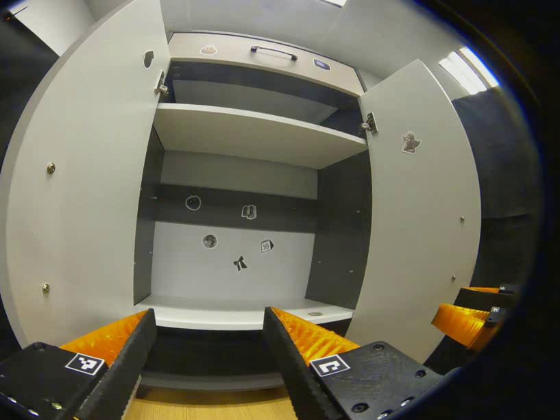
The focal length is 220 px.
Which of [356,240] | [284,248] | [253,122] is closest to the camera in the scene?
[253,122]

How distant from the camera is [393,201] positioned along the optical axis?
0.354 m

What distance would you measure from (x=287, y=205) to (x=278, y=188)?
5.3cm

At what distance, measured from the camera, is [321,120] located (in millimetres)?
550

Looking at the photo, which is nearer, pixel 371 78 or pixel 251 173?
pixel 371 78

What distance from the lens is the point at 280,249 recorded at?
567 millimetres

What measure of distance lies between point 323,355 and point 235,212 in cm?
46.4

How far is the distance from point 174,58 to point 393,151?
0.427 m

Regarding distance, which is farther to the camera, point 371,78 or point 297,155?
point 297,155

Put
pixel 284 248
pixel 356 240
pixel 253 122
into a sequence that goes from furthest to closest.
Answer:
pixel 284 248 > pixel 356 240 > pixel 253 122

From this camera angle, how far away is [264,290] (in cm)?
55.3

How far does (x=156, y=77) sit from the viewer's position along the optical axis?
0.233 meters

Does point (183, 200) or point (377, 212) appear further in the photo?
point (183, 200)

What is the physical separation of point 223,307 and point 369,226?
35.5cm

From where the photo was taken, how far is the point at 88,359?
43 mm

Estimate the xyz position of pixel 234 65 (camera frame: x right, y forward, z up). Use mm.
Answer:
(-59, 316, 302)

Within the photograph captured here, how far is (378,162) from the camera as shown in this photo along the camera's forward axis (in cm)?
39.2

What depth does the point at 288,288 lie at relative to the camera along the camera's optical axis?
1.890ft

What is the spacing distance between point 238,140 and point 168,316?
404 mm

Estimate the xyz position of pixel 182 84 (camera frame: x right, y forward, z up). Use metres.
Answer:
(-0.179, 0.356, 0.304)

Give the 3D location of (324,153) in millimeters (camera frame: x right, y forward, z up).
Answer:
(109, 489, 147)

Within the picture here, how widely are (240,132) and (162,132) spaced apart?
15.5cm

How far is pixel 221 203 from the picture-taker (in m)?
0.512
